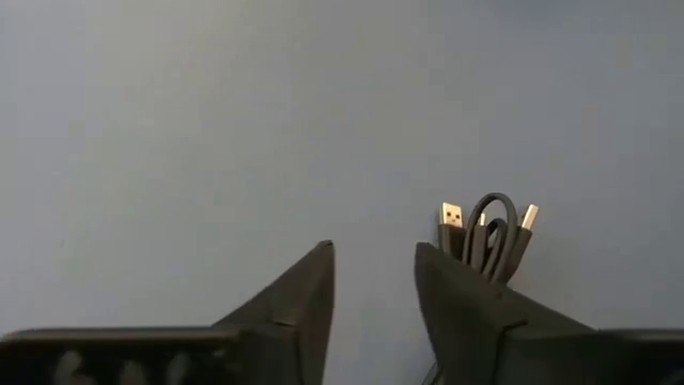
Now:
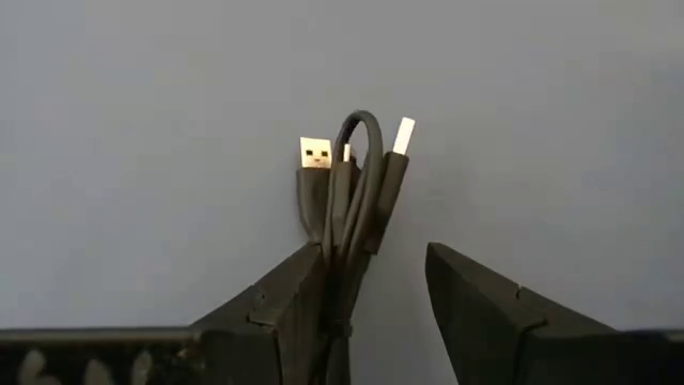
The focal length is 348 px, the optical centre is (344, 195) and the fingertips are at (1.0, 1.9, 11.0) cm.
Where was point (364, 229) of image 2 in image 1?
[500, 278]
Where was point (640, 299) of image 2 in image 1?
out of view
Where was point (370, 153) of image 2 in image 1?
[508, 222]
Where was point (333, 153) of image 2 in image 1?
[470, 218]
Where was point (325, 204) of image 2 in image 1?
[461, 254]
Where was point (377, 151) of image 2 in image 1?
[513, 221]
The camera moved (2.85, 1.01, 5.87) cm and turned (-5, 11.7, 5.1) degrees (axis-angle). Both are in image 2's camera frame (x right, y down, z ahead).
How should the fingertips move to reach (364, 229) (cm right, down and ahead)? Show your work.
Match in image 1: (500, 278)
Lens distortion: small
With the camera's turn undone = (500, 278) rotated by (5, -11.7, -5.1) degrees = (424, 232)
Parallax in x = 424 - 364 = 60 px
Pixels from centre = 424 - 344 = 80 px
Depth = (focal length · move right - pixels from centre · move ahead) / parallax = (348 · 2.85 - 80 · 5.87) / 60 = (991.8 - 469.6) / 60 = 522.2 / 60 = 8.7 cm
Right of the camera = (x - centre x) · depth / focal length = (364 - 344) · 8.7 / 348 = 0.5 cm
Down from the camera = (y - centre y) · depth / focal length = (229 - 195) · 8.7 / 348 = 0.8 cm
Offset = (right, down, depth) - fingertips = (0.5, 0.8, 8.7) - (1.0, 1.9, 11.0) = (-0.5, -1.1, -2.3) cm
Would the fingertips close on that exact spot? maybe
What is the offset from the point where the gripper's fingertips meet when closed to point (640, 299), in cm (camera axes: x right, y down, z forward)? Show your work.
Match in image 1: out of view, so can't triangulate
Depth by eye ≈ 12.3 cm
Right of the camera = (x - centre x) · depth / focal length = (640 - 344) · 12.3 / 348 = 10.5 cm
Down from the camera = (y - centre y) · depth / focal length = (299 - 195) · 12.3 / 348 = 3.7 cm
Offset = (right, down, depth) - fingertips = (10.5, 3.7, 12.3) - (1.0, 1.9, 11.0) = (9.5, 1.8, 1.3) cm
Would the fingertips close on that exact spot? no
